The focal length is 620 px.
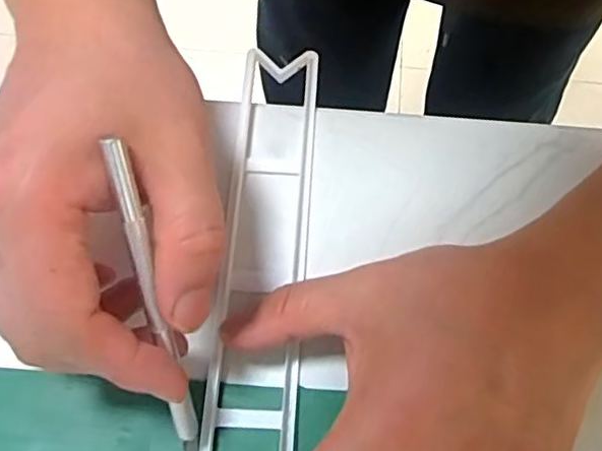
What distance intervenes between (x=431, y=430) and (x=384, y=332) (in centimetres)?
3.6

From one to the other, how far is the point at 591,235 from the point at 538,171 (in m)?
0.089

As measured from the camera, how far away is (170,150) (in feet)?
0.675

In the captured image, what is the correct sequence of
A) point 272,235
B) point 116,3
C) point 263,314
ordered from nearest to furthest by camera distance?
point 116,3
point 263,314
point 272,235

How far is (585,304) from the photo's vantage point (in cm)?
20.1

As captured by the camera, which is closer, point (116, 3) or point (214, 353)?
point (116, 3)

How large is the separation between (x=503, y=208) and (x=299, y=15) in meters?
0.440

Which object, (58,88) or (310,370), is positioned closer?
(58,88)

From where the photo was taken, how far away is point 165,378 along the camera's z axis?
0.210 meters

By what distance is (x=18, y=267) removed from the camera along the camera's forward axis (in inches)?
7.38

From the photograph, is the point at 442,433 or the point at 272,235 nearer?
the point at 442,433

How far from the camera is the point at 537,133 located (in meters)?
0.290

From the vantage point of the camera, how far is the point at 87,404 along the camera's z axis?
254 mm

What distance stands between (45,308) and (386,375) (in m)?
0.109

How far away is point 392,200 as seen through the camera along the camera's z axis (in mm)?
282

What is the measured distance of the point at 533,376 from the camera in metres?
0.203

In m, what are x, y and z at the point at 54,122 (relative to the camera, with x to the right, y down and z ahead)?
(-0.076, -0.032, 0.194)

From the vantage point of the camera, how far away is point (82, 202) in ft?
0.632

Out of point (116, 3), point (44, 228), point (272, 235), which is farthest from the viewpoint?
point (272, 235)

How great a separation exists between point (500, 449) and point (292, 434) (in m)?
0.082

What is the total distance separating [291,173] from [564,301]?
136mm

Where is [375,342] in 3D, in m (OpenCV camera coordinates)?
(0.027, 0.041, 0.216)

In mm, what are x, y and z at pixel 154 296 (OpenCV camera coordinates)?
(-49, 23, 211)
